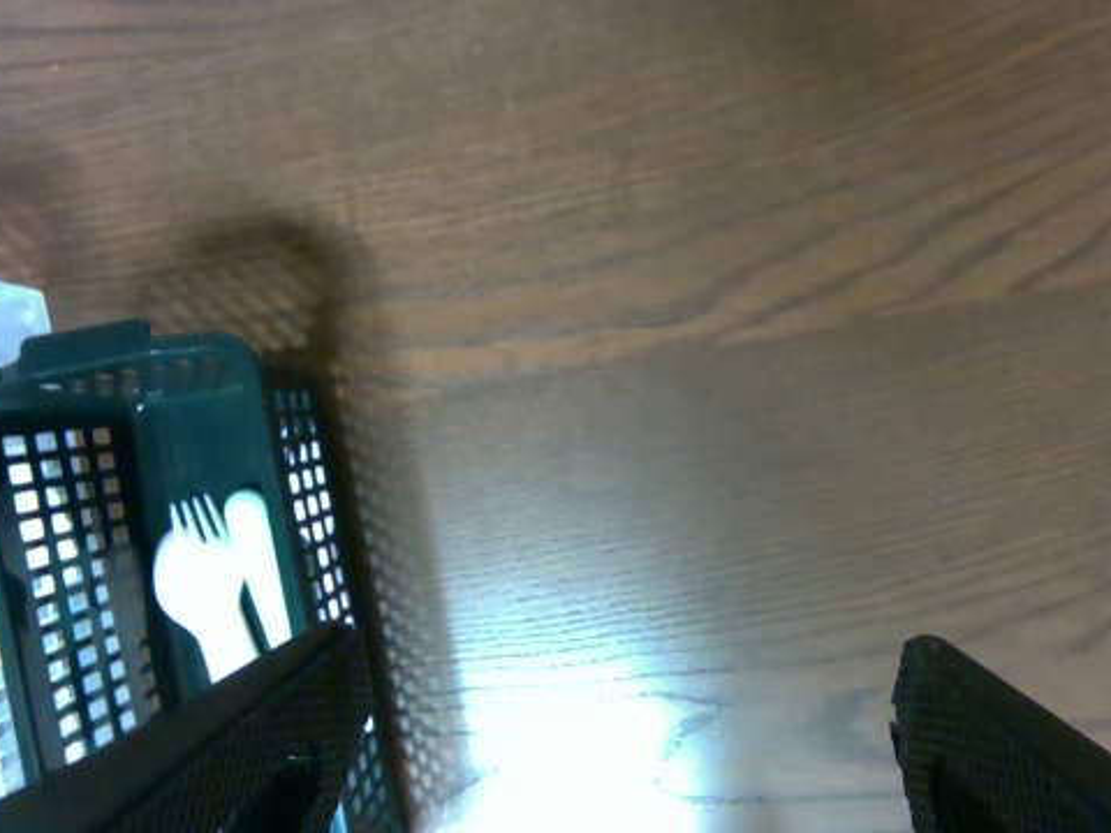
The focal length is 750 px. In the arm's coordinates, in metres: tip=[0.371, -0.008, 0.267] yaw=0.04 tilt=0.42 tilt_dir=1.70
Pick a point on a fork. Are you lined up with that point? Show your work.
Fork: pixel (197, 565)
Where the gripper would land: (651, 479)
Offset right in the image ≈ -0.226 m
Offset up in the image ≈ -0.045 m
Image right, in the arm's axes = (cos(yaw), sin(yaw)) = (cos(0.04), sin(0.04)) = (0.999, 0.040)
Image up, in the arm's axes = (-sin(yaw), cos(yaw)) = (-0.040, 0.999)
Move = offset right × image right + offset up × image up = -0.226 × (0.999, 0.040) + (-0.045) × (-0.040, 0.999) = (-0.224, -0.054) m
Goal = tip + move = (0.371, -0.008) + (-0.224, -0.054) = (0.147, -0.062) m
Length of the move = √((-0.224)² + (-0.054)²) = 0.230 m
Lined up (within 0.02 m)? 0.230 ≥ 0.02, so no
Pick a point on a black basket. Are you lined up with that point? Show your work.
Black basket: pixel (130, 419)
Where the gripper would land: (651, 479)
Offset right in the image ≈ -0.262 m
Offset up in the image ≈ 0.029 m
Image right, in the arm's axes = (cos(yaw), sin(yaw)) = (cos(0.04), sin(0.04)) = (0.999, 0.040)
Image up, in the arm's axes = (-sin(yaw), cos(yaw)) = (-0.040, 0.999)
Move = offset right × image right + offset up × image up = -0.262 × (0.999, 0.040) + 0.029 × (-0.040, 0.999) = (-0.263, 0.018) m
Goal = tip + move = (0.371, -0.008) + (-0.263, 0.018) = (0.108, 0.010) m
Length of the move = √((-0.263)² + 0.018²) = 0.264 m
Lined up (within 0.02 m)? 0.264 ≥ 0.02, so no
